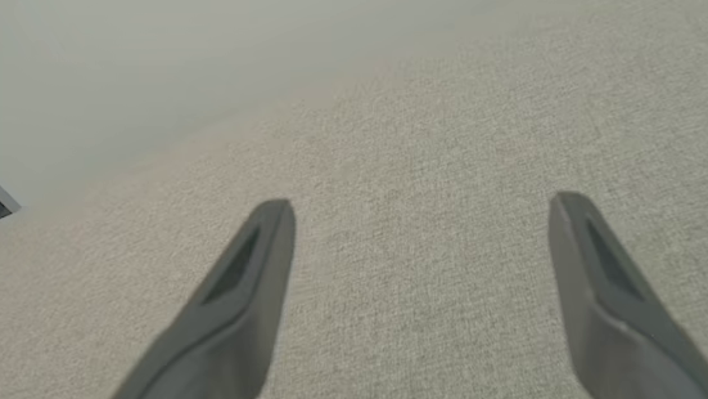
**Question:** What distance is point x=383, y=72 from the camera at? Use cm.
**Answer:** 42.7 centimetres

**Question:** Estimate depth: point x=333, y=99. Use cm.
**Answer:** 43.2 centimetres

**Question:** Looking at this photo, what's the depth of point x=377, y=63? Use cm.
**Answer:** 45.1 centimetres

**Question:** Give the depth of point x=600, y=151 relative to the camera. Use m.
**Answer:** 0.259 metres

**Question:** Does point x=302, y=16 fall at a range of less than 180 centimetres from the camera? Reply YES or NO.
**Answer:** YES

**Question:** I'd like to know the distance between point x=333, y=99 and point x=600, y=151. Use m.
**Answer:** 0.215 metres

